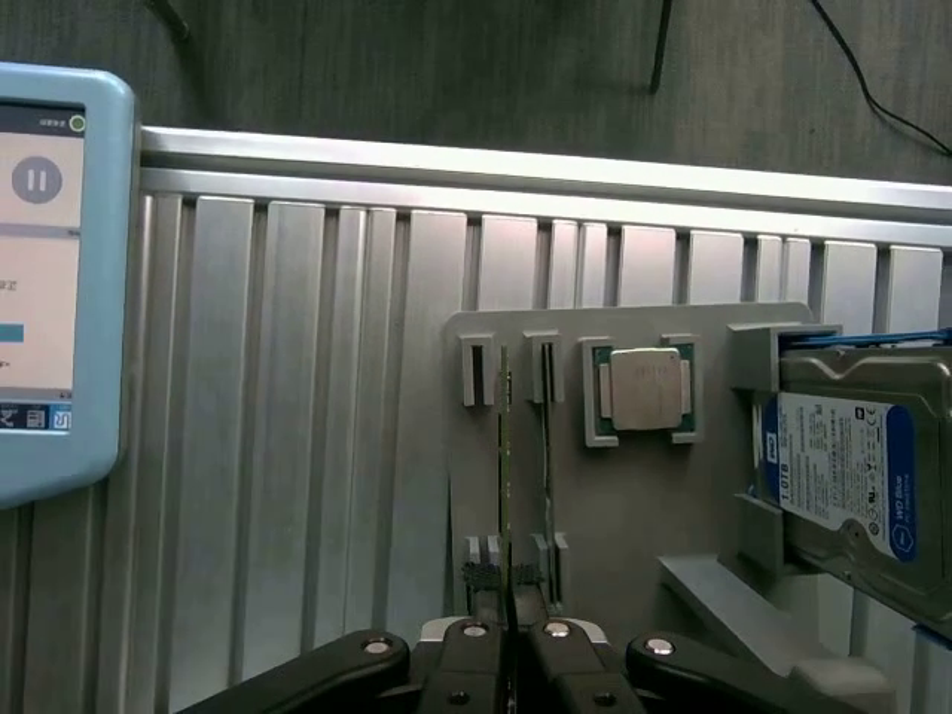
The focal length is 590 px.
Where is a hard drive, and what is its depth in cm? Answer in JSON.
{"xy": [854, 427], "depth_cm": 24.0}
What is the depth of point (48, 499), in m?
0.323
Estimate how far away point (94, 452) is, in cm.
29.3
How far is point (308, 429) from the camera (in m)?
0.327
